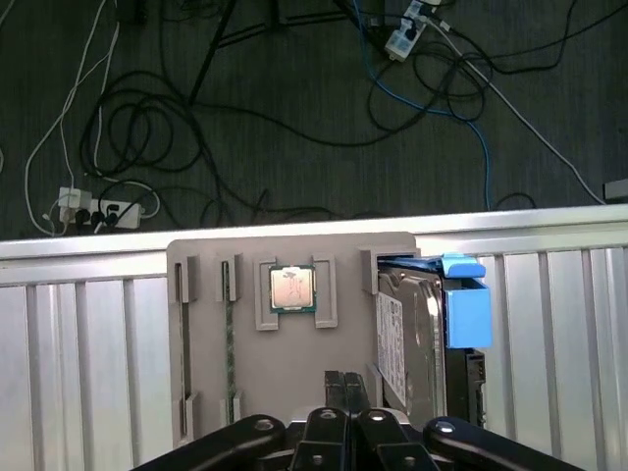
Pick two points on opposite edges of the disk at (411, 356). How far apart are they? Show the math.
Real size ≈ 8.2 cm
Edge pixels: (407, 268), (414, 419)
Size in the image = √((414 − 407)² + (419 − 268)²) = 151 px
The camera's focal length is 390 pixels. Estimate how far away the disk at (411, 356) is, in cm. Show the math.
Distance = focal length × real size / size in the image = 390 × 8.2 / 151 = 21.2 cm
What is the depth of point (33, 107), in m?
1.130
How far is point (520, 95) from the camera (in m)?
1.166
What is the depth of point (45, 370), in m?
0.317
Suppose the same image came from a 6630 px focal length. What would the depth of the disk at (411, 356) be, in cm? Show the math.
Distance = focal length × real size / size in the image = 6630 × 8.2 / 151 = 360.0 cm
